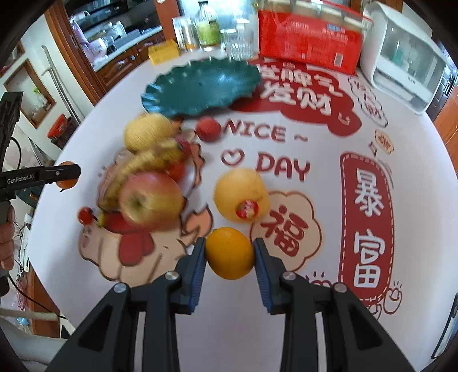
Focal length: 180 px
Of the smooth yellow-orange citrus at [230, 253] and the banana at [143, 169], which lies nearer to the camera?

The smooth yellow-orange citrus

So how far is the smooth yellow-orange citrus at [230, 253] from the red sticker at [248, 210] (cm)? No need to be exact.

Roughly 5cm

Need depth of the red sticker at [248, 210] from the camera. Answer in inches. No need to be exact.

Roughly 6in

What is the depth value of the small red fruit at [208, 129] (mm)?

Roughly 216mm

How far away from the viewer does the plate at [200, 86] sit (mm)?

Roughly 302mm

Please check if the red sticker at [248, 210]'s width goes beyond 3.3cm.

No

